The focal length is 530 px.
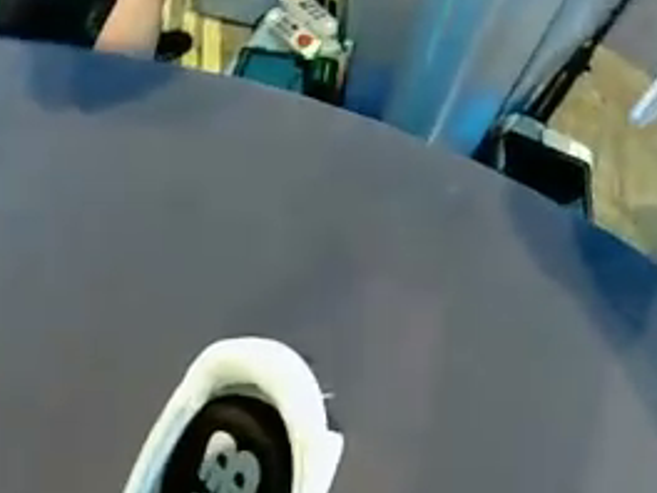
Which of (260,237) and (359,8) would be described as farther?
(359,8)

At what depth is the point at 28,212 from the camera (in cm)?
32.8

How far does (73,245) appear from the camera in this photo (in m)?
0.320

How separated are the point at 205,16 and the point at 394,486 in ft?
5.511

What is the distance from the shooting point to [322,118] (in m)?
0.397

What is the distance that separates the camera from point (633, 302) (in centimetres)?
36.2

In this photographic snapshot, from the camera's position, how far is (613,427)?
0.309 metres

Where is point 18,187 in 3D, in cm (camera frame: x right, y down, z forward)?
(-22.1, -5.6, 33.8)

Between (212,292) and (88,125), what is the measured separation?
17.8 cm

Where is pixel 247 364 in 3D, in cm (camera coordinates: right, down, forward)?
(-2.9, 4.1, 18.0)

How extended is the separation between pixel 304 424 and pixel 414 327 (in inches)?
6.05

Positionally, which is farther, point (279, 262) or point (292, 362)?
point (279, 262)

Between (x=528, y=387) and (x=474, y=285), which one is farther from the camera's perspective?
(x=474, y=285)

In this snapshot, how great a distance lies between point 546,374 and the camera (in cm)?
32.0

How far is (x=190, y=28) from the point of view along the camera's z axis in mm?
1584

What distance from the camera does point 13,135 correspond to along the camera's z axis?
0.362m

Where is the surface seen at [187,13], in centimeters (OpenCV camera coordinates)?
(-44.9, -81.3, 161.9)

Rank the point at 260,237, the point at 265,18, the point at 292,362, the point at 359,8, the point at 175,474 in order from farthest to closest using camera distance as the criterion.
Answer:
the point at 265,18
the point at 359,8
the point at 260,237
the point at 175,474
the point at 292,362

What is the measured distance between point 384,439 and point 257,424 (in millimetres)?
91

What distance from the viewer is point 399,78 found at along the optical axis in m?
0.691

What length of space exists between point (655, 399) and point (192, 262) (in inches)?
13.41

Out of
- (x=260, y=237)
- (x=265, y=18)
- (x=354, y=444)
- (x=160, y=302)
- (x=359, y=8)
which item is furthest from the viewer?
(x=265, y=18)

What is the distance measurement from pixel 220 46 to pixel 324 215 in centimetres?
139.2
